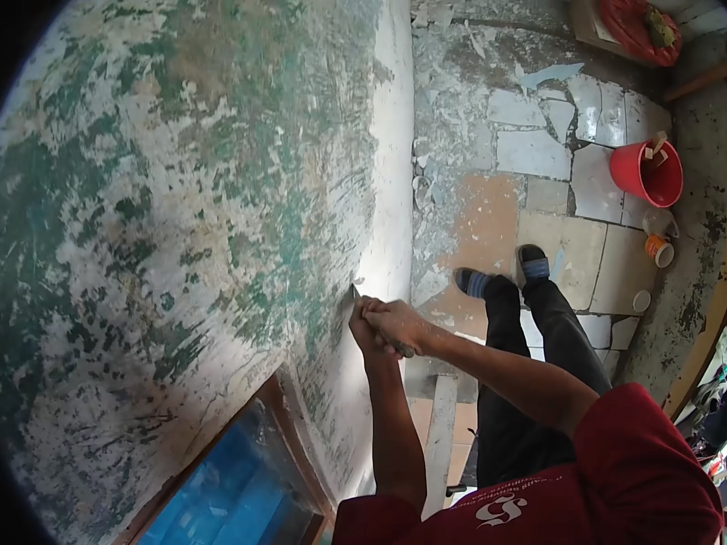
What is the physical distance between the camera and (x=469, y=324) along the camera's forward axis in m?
1.178

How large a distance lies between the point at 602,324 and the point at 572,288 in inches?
11.91

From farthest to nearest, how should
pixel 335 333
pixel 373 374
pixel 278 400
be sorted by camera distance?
pixel 335 333, pixel 373 374, pixel 278 400

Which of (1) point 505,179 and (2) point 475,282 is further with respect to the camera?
(2) point 475,282

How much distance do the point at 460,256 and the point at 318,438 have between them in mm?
892

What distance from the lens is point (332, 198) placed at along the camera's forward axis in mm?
423

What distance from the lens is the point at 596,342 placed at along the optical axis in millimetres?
993

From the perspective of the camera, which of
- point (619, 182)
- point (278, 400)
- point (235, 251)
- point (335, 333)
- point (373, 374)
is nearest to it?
point (235, 251)

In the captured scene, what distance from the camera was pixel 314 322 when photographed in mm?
403

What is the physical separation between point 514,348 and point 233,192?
79.7cm

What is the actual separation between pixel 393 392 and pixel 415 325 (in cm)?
13.3

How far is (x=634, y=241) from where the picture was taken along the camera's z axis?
2.572ft

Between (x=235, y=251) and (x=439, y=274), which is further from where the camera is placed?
(x=439, y=274)

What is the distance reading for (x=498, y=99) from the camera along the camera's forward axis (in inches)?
32.55

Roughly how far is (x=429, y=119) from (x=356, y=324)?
86.8cm

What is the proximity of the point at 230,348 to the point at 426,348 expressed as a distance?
24.3 centimetres

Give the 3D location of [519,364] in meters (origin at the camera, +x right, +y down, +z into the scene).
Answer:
(0.185, 0.110, 0.284)

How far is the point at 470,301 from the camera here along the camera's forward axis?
111.4 centimetres

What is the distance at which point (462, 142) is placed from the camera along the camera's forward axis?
930 mm

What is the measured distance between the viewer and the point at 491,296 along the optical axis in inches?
38.82

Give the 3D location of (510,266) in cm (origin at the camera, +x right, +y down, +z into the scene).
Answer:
(59.4, -2.9, 102.1)

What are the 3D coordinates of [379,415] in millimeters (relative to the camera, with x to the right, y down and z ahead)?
(21, 227, 404)
